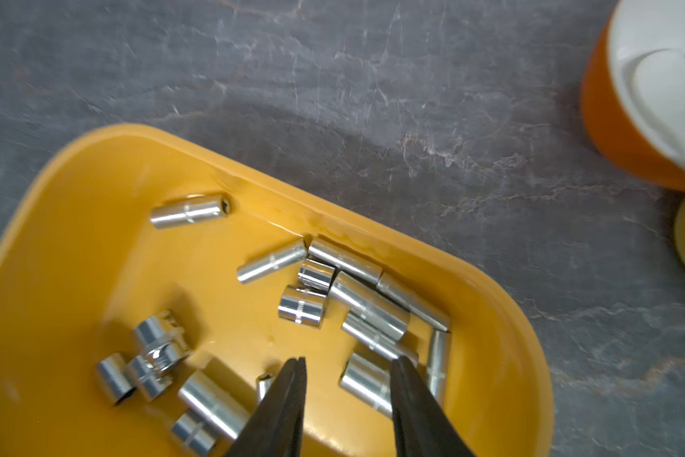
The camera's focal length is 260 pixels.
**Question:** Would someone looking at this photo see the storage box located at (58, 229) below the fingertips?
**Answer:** No.

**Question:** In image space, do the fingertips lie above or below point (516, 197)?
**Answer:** Below.

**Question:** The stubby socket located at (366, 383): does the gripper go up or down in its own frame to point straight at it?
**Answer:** Down.

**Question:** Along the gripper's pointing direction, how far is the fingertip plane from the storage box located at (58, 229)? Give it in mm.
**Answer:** 59 mm.

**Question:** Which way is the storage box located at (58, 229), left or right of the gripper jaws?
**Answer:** Left.

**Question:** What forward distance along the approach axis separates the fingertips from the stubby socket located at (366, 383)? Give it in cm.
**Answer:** 2.9 cm.

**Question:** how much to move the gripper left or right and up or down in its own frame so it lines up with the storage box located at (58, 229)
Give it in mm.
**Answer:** 154 mm to the left, 21 mm up.

